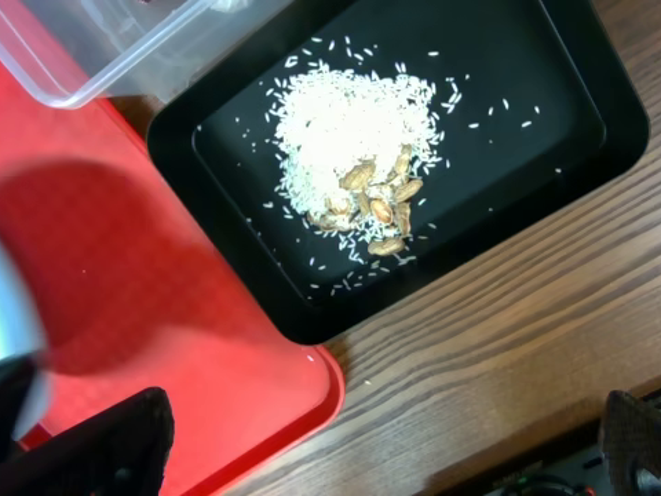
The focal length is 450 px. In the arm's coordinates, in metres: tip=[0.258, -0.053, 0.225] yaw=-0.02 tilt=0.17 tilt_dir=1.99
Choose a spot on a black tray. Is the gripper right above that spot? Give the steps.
Black tray: pixel (529, 46)
Spot straight below the gripper: (411, 207)
Offset right in the picture ≈ 0.073 m
Offset up in the picture ≈ 0.105 m
Picture right, in the arm's axes = (cos(yaw), sin(yaw)) = (cos(-0.02), sin(-0.02)) = (1.000, -0.020)
Picture up, in the arm's axes = (-sin(yaw), cos(yaw)) = (0.020, 1.000)
Move = offset right × picture right + offset up × picture up = 0.073 × (1.000, -0.020) + 0.105 × (0.020, 1.000) = (0.075, 0.104) m
Goal = tip + move = (0.258, -0.053) + (0.075, 0.104) = (0.333, 0.051) m
Distance to move = √(0.075² + 0.104²) = 0.128 m
Lined up (within 0.02 m)? 0.128 ≥ 0.02, so no
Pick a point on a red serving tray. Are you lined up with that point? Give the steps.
Red serving tray: pixel (156, 321)
Spot straight below the gripper: (411, 207)
Offset right in the picture ≈ -0.209 m
Offset up in the picture ≈ -0.102 m
Picture right, in the arm's axes = (cos(yaw), sin(yaw)) = (cos(-0.02), sin(-0.02)) = (1.000, -0.020)
Picture up, in the arm's axes = (-sin(yaw), cos(yaw)) = (0.020, 1.000)
Move = offset right × picture right + offset up × picture up = -0.209 × (1.000, -0.020) + (-0.102) × (0.020, 1.000) = (-0.211, -0.098) m
Goal = tip + move = (0.258, -0.053) + (-0.211, -0.098) = (0.047, -0.151) m
Distance to move = √((-0.211)² + (-0.098)²) = 0.233 m
Lined up (within 0.02 m)? 0.233 ≥ 0.02, so no
